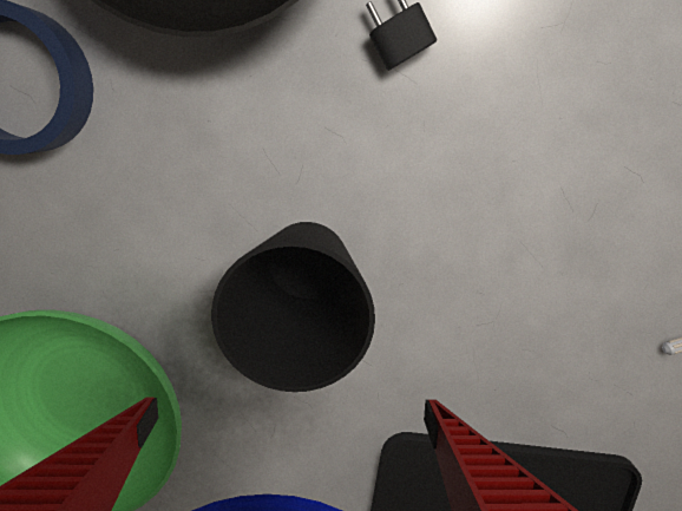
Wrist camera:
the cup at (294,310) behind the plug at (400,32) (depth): 5cm
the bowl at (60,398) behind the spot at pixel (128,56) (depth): 7cm
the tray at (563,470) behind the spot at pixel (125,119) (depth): 8cm
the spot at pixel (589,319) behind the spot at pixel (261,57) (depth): 5cm
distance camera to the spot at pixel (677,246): 36cm
